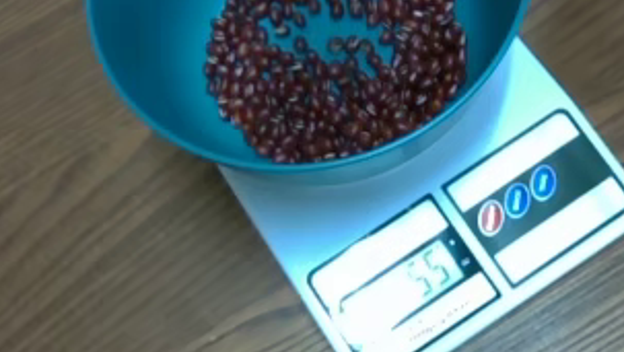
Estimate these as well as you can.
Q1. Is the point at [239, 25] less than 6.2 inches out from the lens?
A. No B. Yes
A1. A.

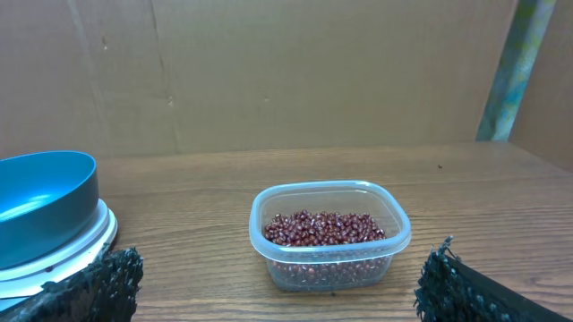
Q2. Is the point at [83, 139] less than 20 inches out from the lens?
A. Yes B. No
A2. B.

